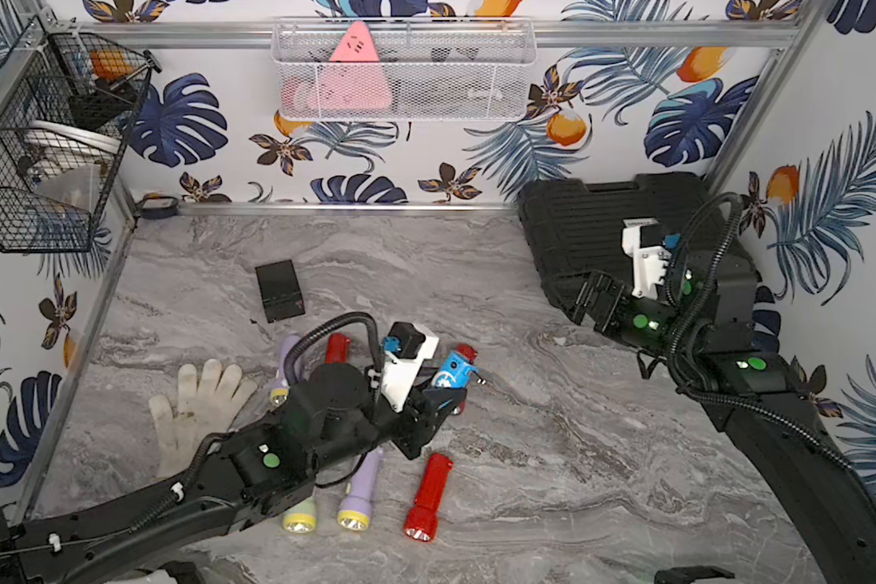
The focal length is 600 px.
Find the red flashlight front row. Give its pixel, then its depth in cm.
(421, 522), 81.3 cm
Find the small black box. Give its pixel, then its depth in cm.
(278, 283), 107.4 cm
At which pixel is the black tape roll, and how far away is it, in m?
(152, 205), 1.247 m
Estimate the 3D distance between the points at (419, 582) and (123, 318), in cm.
68.0
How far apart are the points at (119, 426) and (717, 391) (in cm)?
84.7
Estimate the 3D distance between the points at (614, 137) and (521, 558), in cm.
77.0
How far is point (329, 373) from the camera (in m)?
0.573
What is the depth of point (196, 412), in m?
0.951
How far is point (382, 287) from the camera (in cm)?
112.0
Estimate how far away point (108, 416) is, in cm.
95.7
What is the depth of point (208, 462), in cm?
55.2
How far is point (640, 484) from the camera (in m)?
0.885
